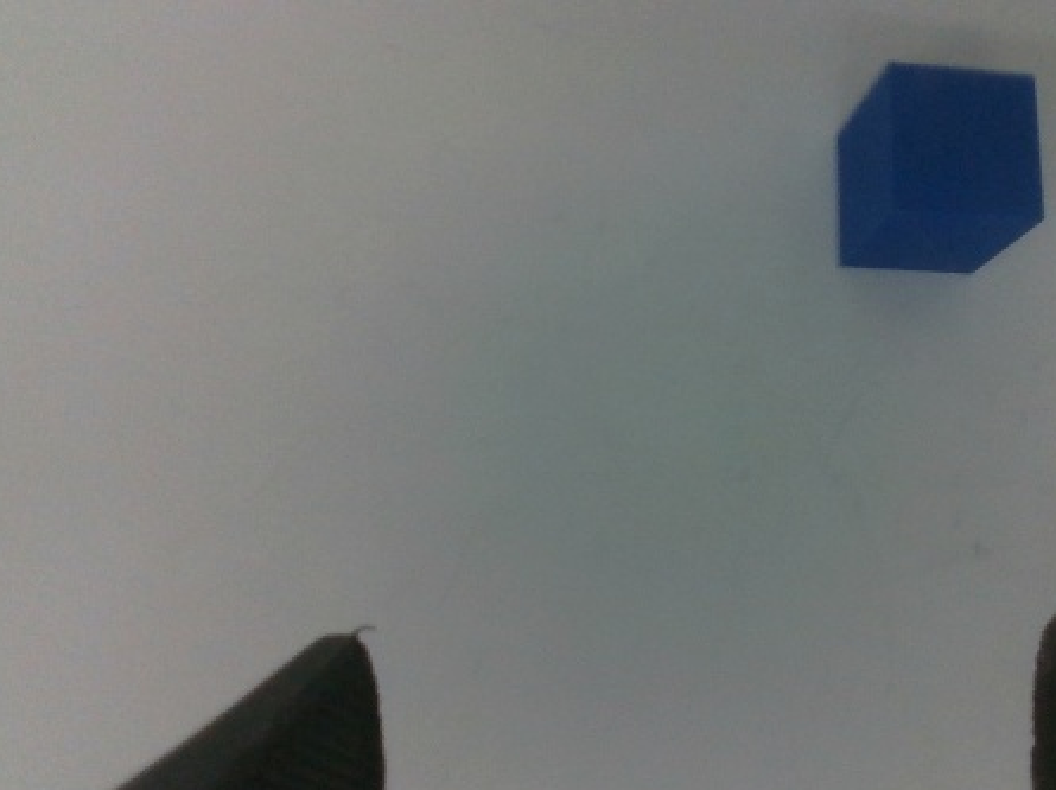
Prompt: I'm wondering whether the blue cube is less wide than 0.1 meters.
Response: yes

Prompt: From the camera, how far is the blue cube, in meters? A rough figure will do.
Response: about 0.34 meters

